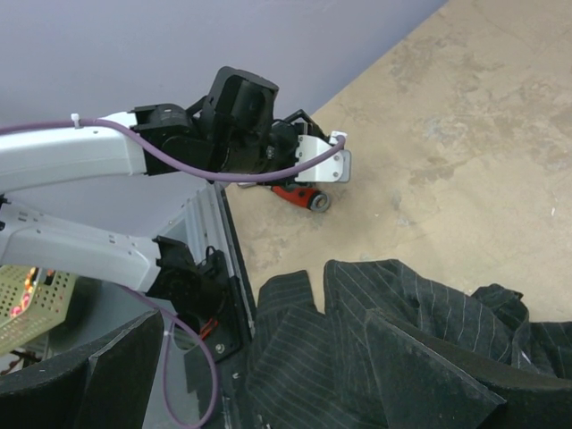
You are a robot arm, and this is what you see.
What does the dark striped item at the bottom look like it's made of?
Woven fabric
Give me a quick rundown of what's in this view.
Two white and black robot arm sections with a purple cable come in from the left over a worn beige surface. A dark striped cloth lies bunched up along the bottom, with black gripper fingers at the lower edge. There's a red and black object by the upper arm, a plain grey area behind, and a pale green basket at the far left.
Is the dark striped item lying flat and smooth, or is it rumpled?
It's rumpled, with loose folds and creases.
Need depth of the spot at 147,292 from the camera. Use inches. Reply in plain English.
The spot at 147,292 lies at roughly 20.7 inches from the camera.
